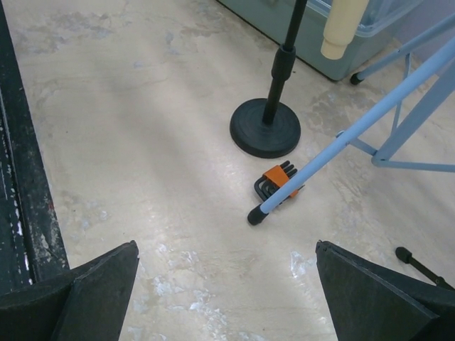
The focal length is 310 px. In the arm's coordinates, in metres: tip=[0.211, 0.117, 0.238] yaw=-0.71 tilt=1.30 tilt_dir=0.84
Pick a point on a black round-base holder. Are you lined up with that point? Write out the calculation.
Black round-base holder: pixel (266, 141)
Where the gripper would land, going straight down: (210, 317)
Error right in the picture ≈ 0.077 m
Error up in the picture ≈ 0.235 m
Picture right, in the arm's axes = (cos(yaw), sin(yaw)) = (cos(-0.71), sin(-0.71)) = (0.758, -0.652)
Picture up, in the arm's axes = (-sin(yaw), cos(yaw)) = (0.652, 0.758)
Move = error right × picture right + error up × picture up = 0.077 × (0.758, -0.652) + 0.235 × (0.652, 0.758) = (0.212, 0.128) m
Goal = tip + move = (0.211, 0.117) + (0.212, 0.128) = (0.423, 0.245) m
Length of the move = √(0.212² + 0.128²) = 0.248 m
Lined up (within 0.02 m)? 0.248 ≥ 0.02, so no
